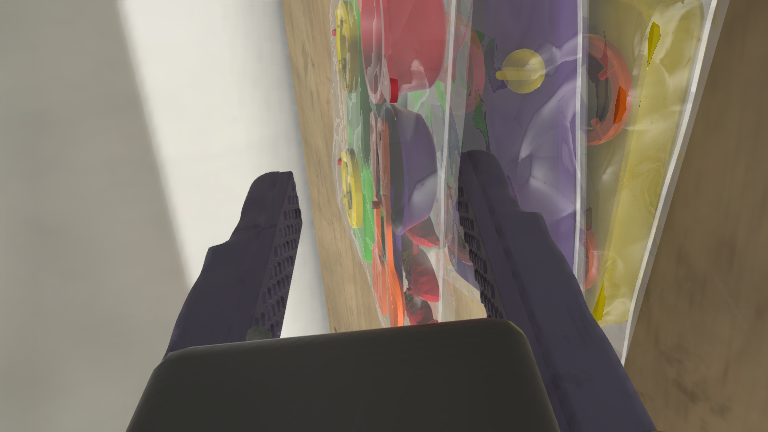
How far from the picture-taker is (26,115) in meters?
0.391

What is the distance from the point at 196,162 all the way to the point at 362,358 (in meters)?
0.428

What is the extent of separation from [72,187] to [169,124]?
0.078m

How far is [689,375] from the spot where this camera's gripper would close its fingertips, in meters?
0.110

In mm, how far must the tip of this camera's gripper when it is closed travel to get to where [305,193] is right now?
336

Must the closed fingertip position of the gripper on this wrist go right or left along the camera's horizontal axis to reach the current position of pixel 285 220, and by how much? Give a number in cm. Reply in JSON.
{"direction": "left", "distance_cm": 2.2}

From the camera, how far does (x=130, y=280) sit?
0.456 m

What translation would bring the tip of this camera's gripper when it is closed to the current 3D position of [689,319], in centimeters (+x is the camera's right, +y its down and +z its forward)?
(9.1, 3.8, 0.9)

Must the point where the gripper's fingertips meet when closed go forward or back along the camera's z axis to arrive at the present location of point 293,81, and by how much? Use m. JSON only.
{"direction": "forward", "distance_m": 0.285}

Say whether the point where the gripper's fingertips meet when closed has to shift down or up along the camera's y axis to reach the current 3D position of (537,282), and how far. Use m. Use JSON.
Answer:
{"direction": "down", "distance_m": 0.019}

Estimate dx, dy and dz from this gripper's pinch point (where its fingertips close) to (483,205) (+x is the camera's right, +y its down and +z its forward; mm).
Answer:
(24, 5, -33)

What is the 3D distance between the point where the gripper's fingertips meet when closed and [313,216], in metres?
0.334

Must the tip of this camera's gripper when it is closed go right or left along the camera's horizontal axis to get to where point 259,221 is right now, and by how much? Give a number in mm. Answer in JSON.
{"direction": "left", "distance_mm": 26}

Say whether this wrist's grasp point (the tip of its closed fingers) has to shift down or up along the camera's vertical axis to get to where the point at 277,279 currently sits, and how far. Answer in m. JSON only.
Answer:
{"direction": "down", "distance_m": 0.021}

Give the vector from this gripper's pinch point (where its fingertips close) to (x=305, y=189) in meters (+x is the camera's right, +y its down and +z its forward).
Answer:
(-0.062, -0.014, 0.329)

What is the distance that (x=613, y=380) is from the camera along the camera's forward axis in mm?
85

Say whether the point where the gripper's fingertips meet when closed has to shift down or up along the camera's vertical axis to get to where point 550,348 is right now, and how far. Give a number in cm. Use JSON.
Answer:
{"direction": "down", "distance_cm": 2.7}

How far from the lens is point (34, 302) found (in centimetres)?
43.0

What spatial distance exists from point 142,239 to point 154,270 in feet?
0.089

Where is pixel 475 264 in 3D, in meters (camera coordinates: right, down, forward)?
(0.020, 0.011, 0.134)
